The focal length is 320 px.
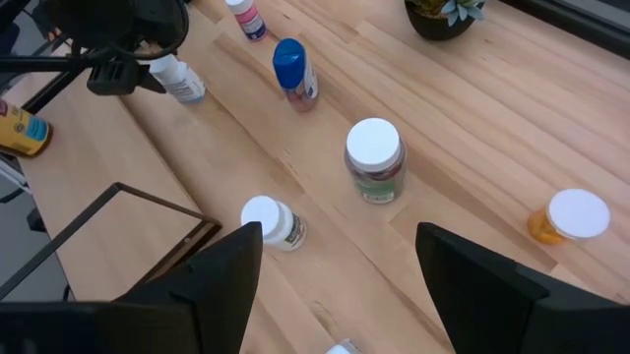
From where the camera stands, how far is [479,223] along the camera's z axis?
36.3 centimetres

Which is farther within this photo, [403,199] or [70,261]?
[70,261]

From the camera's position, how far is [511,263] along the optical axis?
7.5cm

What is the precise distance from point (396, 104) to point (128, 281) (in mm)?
419

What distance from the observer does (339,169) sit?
16.90 inches

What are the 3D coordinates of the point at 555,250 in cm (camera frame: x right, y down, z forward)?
(25.7, 7.3, 33.5)

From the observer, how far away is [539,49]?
1.360ft

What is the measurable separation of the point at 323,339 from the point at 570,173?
0.34m

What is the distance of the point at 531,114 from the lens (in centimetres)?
38.9

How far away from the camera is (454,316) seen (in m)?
0.08

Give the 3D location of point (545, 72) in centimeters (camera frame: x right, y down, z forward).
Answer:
(29.6, -13.7, 40.2)

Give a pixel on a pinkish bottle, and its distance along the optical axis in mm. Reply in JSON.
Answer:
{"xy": [246, 16], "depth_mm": 500}

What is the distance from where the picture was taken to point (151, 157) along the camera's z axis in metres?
0.46

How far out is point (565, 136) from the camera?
37.1 centimetres

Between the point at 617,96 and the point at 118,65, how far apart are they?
0.59 meters

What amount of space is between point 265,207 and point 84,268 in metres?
0.29

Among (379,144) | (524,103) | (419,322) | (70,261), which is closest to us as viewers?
(379,144)

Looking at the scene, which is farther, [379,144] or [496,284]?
[379,144]
